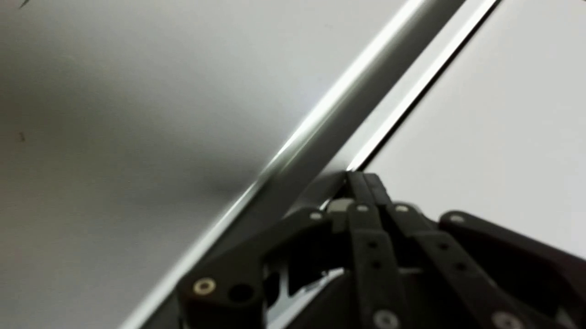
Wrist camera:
### In this picture, how far from the camera is the bottom drawer at pixel (114, 182) in m? No need to be exact.
0.16m.

### How far back from the lens is the point at (526, 306) in m? No need to be exact.
0.08m.

### The point at (258, 244) further away than the point at (100, 105)?
No.

### Where along the depth axis is the point at (368, 210), counting from the camera in m? No need to be exact.
0.13m.

### For this photo, is the point at (169, 48) or the point at (455, 286) closer to the camera?
The point at (455, 286).

### Find the depth of the point at (146, 208). Give it in m. No need to be exact.
0.17m.

